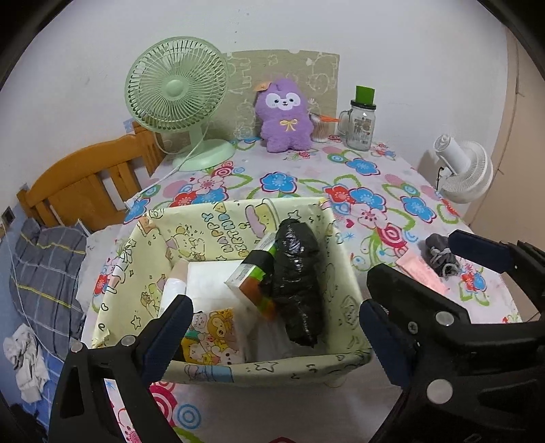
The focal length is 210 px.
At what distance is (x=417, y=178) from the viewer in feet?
1.39

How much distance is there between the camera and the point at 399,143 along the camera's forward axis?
654 mm

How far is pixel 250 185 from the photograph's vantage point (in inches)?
15.64

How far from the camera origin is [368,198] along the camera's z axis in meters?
0.36

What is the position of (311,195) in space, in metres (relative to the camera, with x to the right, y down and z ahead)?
(0.066, -0.077, 0.365)

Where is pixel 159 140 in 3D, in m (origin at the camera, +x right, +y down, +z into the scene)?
(-0.359, -0.306, 0.531)

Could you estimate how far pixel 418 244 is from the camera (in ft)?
0.91

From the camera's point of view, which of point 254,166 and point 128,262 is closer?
point 128,262

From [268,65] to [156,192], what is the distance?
0.46 metres

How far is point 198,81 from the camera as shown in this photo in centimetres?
29.5

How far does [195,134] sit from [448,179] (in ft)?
2.96

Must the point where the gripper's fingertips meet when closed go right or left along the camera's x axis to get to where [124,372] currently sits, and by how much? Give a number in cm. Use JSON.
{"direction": "left", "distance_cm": 5.1}

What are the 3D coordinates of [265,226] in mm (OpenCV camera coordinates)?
(-9, -12, 212)

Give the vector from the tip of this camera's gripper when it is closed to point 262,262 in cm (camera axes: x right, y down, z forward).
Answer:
(-1.0, -1.4, 5.1)

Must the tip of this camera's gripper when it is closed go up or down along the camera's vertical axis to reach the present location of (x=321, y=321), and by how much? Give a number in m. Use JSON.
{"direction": "down", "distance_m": 0.034}

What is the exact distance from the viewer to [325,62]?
0.44m

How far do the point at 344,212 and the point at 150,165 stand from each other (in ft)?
1.93

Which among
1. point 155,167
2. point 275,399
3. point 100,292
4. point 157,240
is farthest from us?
point 155,167

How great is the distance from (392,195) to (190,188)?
1.358 ft

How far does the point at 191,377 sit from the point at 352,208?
32.7cm

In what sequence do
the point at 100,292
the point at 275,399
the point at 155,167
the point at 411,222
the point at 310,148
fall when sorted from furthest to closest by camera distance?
the point at 155,167
the point at 310,148
the point at 411,222
the point at 100,292
the point at 275,399

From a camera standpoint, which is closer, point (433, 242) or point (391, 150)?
point (433, 242)

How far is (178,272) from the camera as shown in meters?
0.22

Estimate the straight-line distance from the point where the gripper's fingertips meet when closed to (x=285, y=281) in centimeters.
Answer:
3.8

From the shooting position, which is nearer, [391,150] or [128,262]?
[128,262]

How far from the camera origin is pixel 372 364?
0.17m

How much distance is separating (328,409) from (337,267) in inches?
5.48
